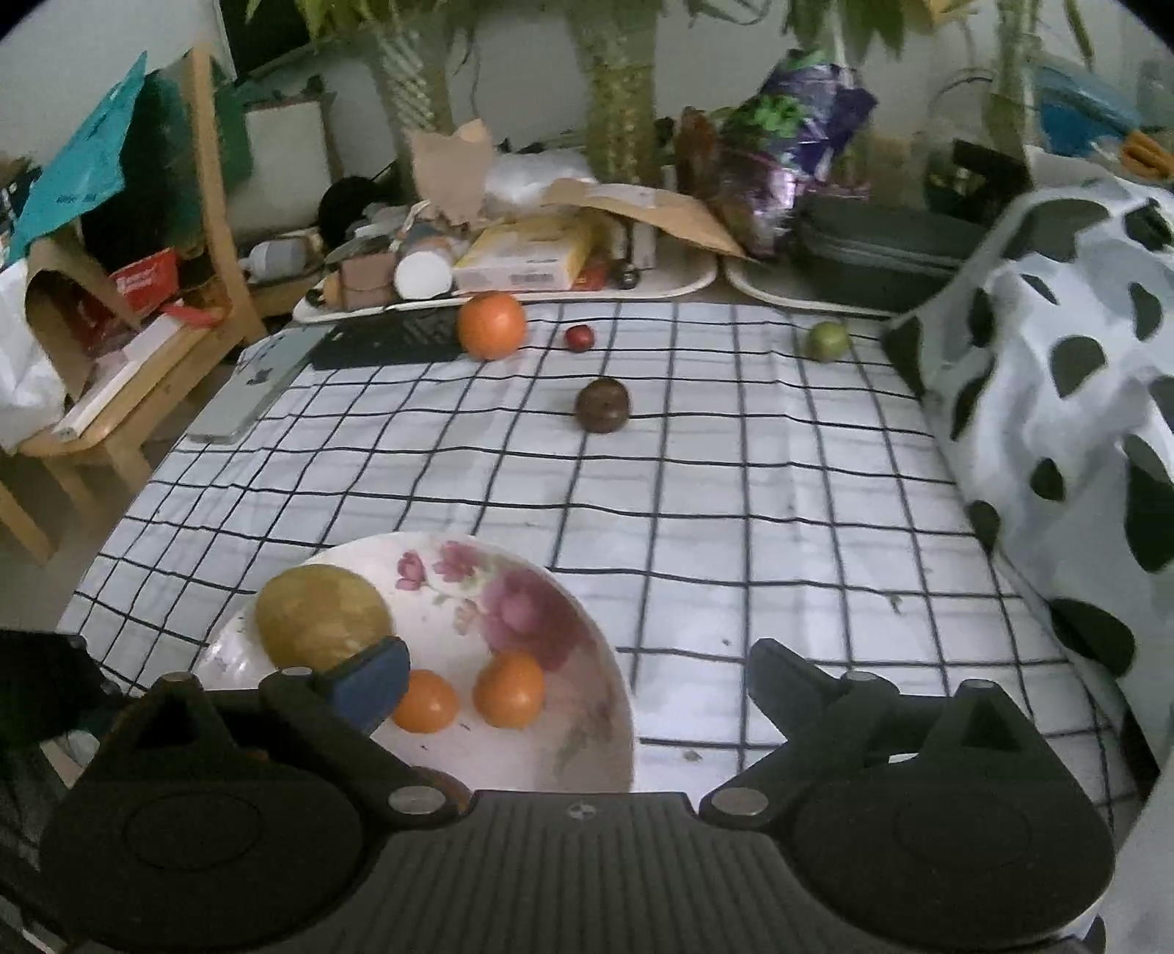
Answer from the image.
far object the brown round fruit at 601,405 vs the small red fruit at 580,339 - The small red fruit.
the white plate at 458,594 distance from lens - 10 in.
